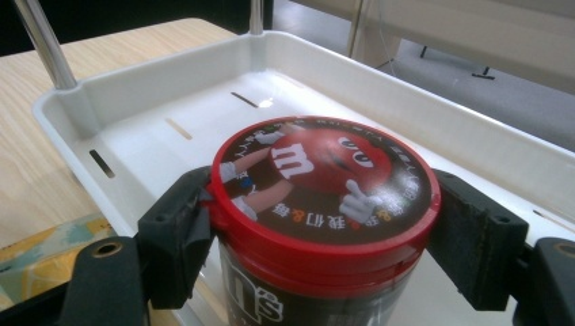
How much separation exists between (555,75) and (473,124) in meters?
1.269

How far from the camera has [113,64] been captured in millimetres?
373

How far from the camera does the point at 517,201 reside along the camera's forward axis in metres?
0.181

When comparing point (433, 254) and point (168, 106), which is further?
point (168, 106)

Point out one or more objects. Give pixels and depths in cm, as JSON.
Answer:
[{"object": "dark candy canister", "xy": [326, 184], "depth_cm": 7.8}]

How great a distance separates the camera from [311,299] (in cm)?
6.8

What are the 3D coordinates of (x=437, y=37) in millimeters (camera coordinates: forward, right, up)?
(1269, 651, 544)

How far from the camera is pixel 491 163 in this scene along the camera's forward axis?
0.193 metres

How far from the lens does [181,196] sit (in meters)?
0.075

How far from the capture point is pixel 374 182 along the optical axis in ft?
0.263

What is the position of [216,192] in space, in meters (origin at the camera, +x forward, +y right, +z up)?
(0.075, -0.018, -0.007)

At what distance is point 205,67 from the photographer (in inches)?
9.92

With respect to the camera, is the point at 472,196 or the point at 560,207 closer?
the point at 472,196

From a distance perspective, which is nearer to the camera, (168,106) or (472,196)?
(472,196)

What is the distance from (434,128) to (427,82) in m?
1.751

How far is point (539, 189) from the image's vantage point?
180 mm

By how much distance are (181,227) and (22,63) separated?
1.448 ft
